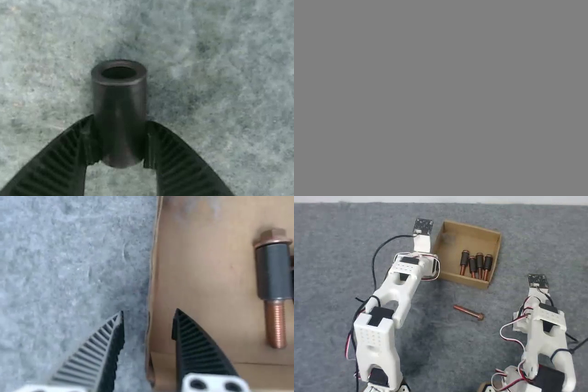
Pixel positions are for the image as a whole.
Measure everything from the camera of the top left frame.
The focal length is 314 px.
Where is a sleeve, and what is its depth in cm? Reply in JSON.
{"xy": [118, 101], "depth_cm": 10.3}
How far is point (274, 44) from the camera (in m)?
0.12
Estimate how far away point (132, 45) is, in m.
0.12
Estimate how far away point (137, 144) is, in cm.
11.4
